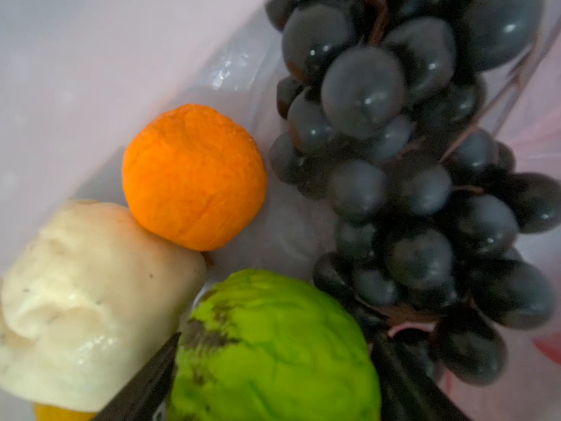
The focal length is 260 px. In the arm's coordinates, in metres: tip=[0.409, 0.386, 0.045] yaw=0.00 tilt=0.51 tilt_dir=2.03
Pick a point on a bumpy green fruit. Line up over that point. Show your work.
Bumpy green fruit: at (269, 326)
Spot straight below the gripper: (295, 308)
Gap right in the picture ≈ 0.004 m
Gap up in the picture ≈ 0.019 m (measured parallel to the ground, though from here the point appears below the landing spot)
Picture right, in the arm's axes = (cos(yaw), sin(yaw)) = (cos(0.00), sin(0.00)) = (1.000, 0.000)
Picture up, in the arm's axes = (-sin(yaw), cos(yaw)) = (0.000, 1.000)
Move = gap right * picture right + gap up * picture up = 0.004 * (1.000, 0.000) + 0.019 * (0.000, 1.000) = (0.004, 0.019) m
Goal = tip + move = (0.409, 0.386) + (0.004, 0.019) = (0.413, 0.405) m
Length of the move = sqrt(0.004^2 + 0.019^2) = 0.019 m
Lined up before the move (within 0.02 m)? 0.019 < 0.02, so yes
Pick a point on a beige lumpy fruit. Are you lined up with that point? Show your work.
Beige lumpy fruit: at (91, 306)
Spot straight below the gripper: (295, 308)
Gap right in the picture ≈ -0.054 m
Gap up in the picture ≈ 0.019 m
Picture right, in the arm's axes = (cos(yaw), sin(yaw)) = (cos(0.00), sin(0.00)) = (1.000, 0.000)
Picture up, in the arm's axes = (-sin(yaw), cos(yaw)) = (0.000, 1.000)
Move = gap right * picture right + gap up * picture up = -0.054 * (1.000, 0.000) + 0.019 * (0.000, 1.000) = (-0.054, 0.019) m
Goal = tip + move = (0.409, 0.386) + (-0.054, 0.019) = (0.355, 0.405) m
Length of the move = sqrt((-0.054)^2 + 0.019^2) = 0.057 m
Lined up (within 0.02 m)? 0.057 >= 0.02, so no
